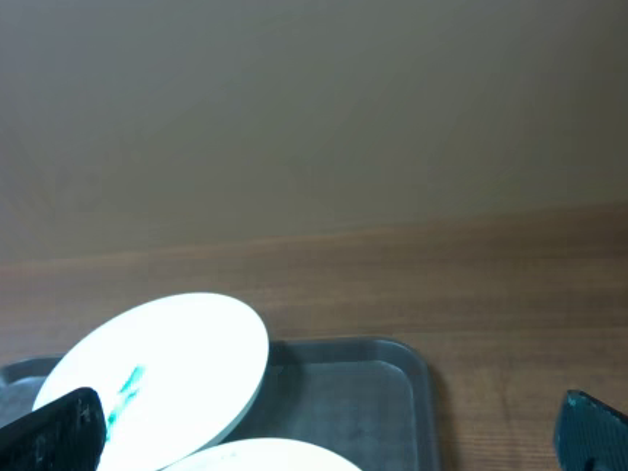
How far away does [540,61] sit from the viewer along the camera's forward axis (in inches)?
20.38

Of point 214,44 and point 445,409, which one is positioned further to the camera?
point 214,44

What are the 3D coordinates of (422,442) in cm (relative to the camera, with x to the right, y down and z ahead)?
(7.1, 13.5, 30.4)

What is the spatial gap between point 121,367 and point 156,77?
351mm

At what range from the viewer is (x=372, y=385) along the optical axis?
14.15 inches

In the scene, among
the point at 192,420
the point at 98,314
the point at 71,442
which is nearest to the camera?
the point at 71,442

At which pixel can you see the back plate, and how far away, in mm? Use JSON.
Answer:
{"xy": [166, 380], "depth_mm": 391}

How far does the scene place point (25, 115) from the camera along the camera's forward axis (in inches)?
24.55

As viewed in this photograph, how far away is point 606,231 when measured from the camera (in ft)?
1.688

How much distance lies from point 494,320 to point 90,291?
0.474m

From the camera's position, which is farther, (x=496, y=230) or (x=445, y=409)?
(x=496, y=230)

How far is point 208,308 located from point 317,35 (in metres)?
0.327

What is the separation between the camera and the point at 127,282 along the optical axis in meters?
0.598

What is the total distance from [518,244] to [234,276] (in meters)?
0.327

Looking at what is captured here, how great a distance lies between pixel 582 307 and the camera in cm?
40.3

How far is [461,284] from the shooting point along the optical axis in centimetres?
46.9

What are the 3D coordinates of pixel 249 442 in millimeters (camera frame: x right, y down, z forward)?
(-41, 133, 303)

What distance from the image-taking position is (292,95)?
1.866ft
